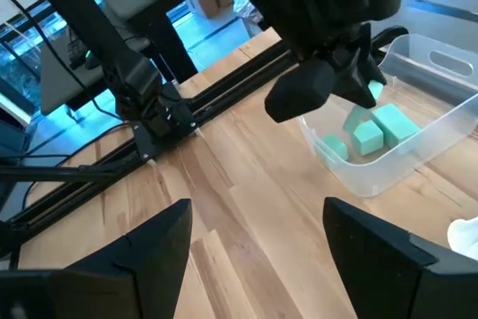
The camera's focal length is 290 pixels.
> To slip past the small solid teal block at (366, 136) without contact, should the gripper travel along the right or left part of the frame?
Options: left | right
left
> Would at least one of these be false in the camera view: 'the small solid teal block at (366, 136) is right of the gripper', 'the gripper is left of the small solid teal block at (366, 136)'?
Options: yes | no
no
